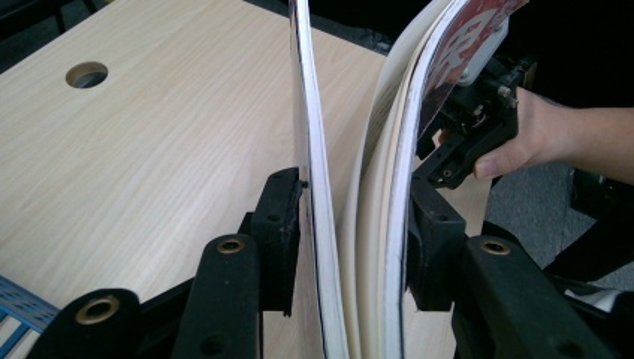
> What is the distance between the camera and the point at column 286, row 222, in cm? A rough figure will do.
About 8 cm
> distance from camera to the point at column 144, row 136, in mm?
About 374 mm
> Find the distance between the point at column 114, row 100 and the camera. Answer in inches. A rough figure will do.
About 16 in
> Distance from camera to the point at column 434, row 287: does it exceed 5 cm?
Yes
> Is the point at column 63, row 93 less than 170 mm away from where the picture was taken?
No
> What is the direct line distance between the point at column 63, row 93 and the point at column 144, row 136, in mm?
About 127 mm
